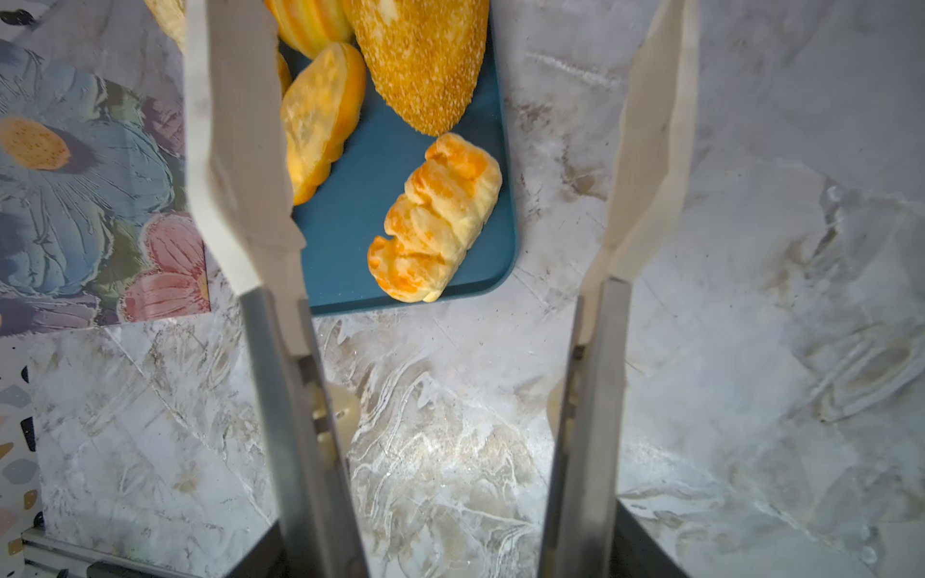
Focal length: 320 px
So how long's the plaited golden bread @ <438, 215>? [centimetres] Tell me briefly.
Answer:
It comes to about 10.7 cm.
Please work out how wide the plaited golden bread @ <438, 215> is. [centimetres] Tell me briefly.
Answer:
Just about 5.7 cm.
